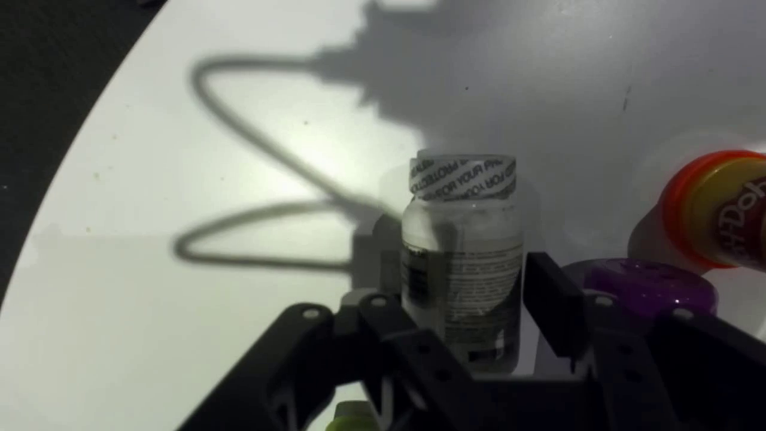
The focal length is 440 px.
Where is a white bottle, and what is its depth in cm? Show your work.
Location: (461, 263)
Edges: (401, 260), (523, 265)
Span in the image = √((523 - 401)² + (265 - 260)²) = 122 px
Physical span ≈ 4.3 cm
Depth = focal length · physical span / span in the image = 440 · 4.3 / 122 = 15.5 cm
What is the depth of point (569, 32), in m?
0.180
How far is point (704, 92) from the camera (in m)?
0.184
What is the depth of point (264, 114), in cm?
18.8
